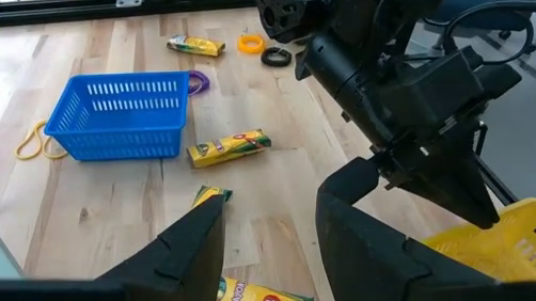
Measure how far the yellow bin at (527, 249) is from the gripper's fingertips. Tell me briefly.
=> 13.1 inches away.
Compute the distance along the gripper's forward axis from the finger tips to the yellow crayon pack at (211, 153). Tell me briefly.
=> Around 10.8 inches to go.
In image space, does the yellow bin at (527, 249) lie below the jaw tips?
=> Yes.
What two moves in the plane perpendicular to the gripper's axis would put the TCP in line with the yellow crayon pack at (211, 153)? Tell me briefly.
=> Move 1.8 inches left and 3.4 inches down.
